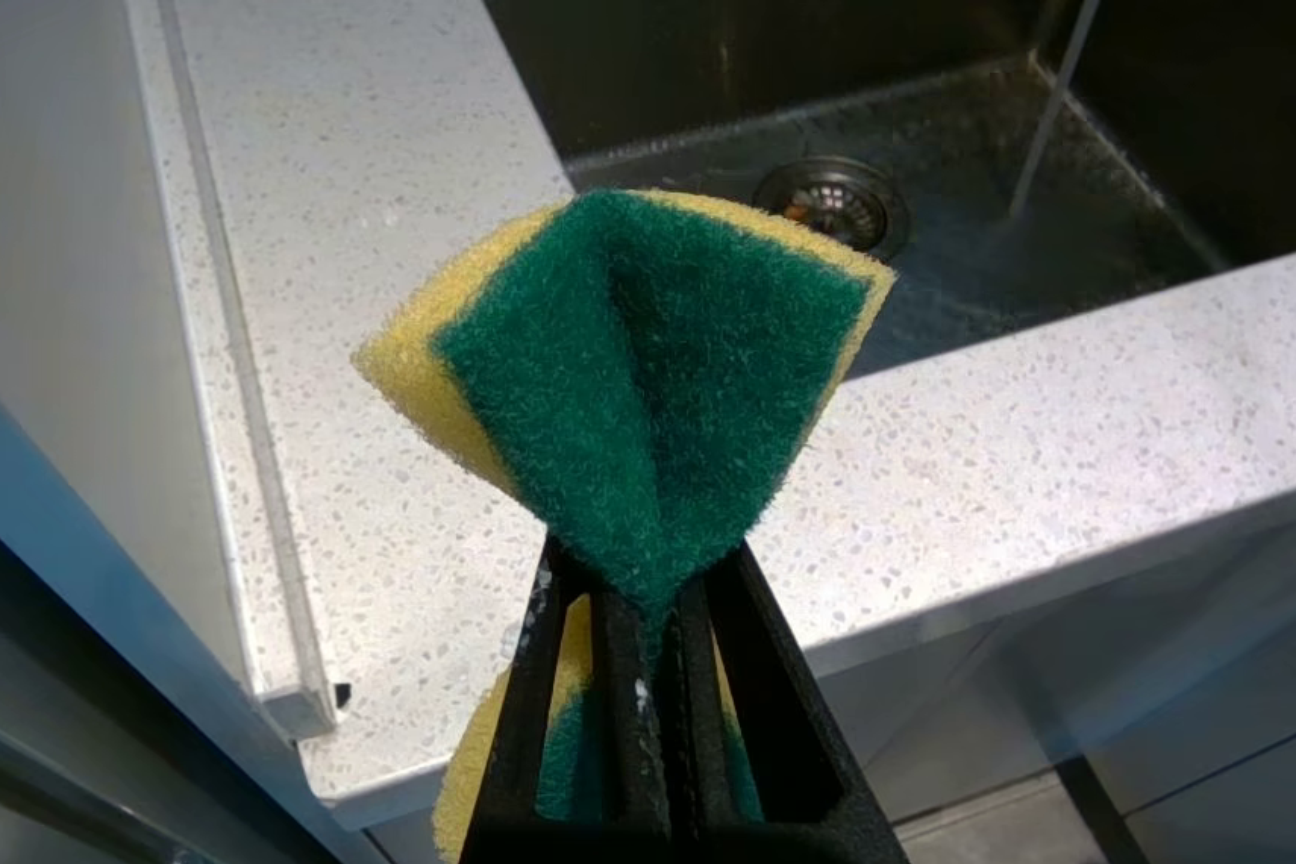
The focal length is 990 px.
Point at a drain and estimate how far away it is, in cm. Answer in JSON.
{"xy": [819, 191], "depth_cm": 76.1}
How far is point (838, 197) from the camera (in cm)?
75.7
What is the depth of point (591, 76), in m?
0.708
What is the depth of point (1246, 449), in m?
0.371
